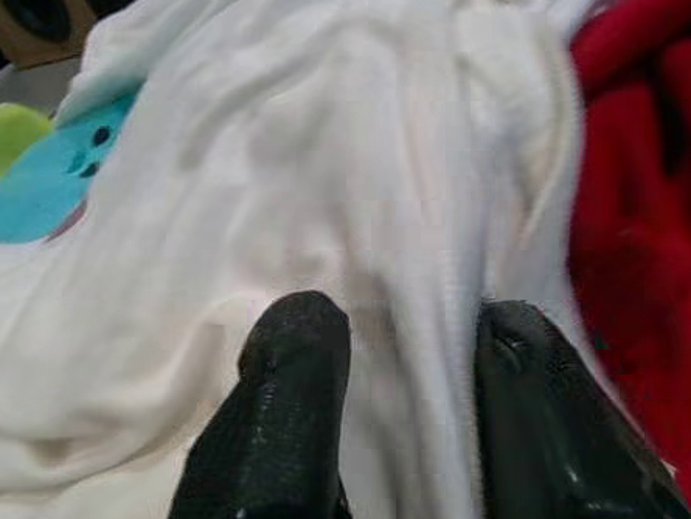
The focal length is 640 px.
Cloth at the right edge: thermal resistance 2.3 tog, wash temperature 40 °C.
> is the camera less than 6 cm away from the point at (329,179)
No.
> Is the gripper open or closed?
The gripper is open, with a gap between its two fingers.
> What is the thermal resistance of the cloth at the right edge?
The thermal resistance of the cloth at the right edge is 2.3 tog.
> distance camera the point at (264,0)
17.6 cm.
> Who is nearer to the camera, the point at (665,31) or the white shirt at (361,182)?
The white shirt at (361,182).
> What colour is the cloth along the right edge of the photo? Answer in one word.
Red
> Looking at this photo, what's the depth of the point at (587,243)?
11.9 cm.
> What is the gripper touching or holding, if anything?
The gripper's fingers appear to be touching white fabric.
